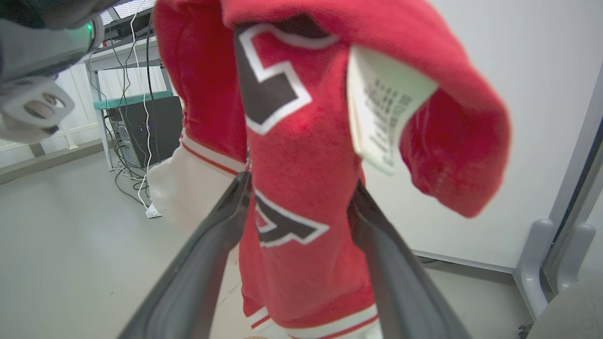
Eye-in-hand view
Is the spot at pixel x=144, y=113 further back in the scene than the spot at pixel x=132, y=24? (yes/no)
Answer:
Yes
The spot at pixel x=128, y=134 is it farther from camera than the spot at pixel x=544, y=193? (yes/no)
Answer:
Yes
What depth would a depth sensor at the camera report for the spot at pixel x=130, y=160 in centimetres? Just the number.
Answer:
173
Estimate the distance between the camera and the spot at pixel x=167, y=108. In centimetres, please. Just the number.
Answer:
187
